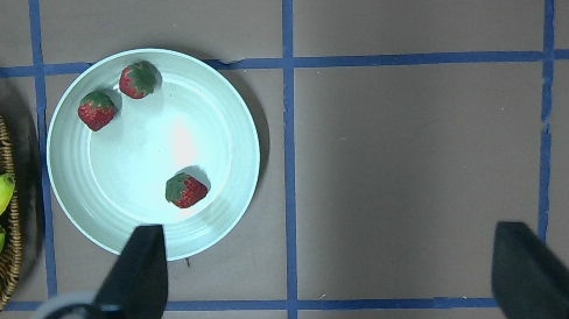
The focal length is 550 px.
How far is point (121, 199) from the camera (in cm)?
51.9
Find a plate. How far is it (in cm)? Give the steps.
Pixel: (192, 126)
Opposite edges: (48, 139), (257, 166)
Apparent size = √((257 − 48)² + (166 − 139)²) = 211 px
Actual size ≈ 19.2 cm
Distance = focal length × actual size / apparent size = 550 × 19.2 / 211 = 50.0 cm
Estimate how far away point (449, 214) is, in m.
0.515
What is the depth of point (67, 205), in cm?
50.2
